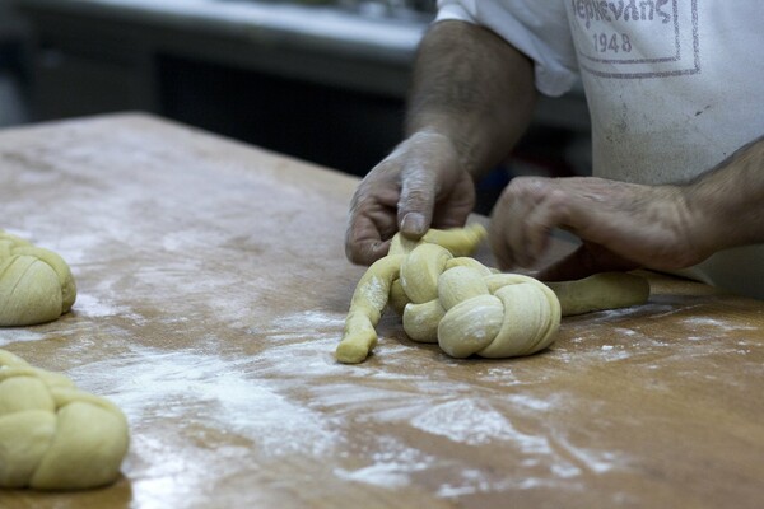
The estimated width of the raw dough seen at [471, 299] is 10 centimeters.
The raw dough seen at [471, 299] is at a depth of 138 centimeters.
